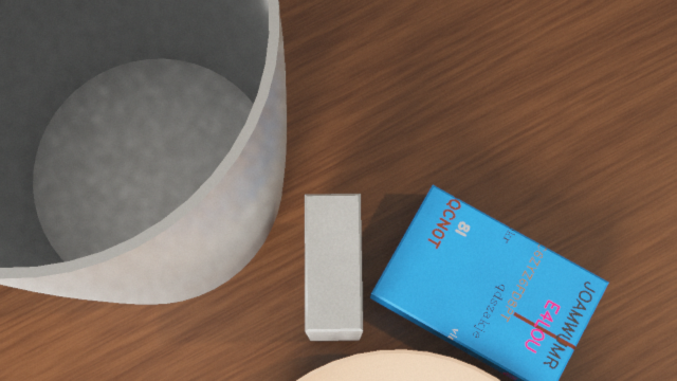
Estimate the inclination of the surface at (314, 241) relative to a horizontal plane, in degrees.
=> Roughly 0 degrees.
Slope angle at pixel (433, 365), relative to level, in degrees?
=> Roughly 64 degrees.
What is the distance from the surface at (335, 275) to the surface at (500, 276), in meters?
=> Roughly 0.075 meters.
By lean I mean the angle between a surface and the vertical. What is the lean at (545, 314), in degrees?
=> Roughly 90 degrees.
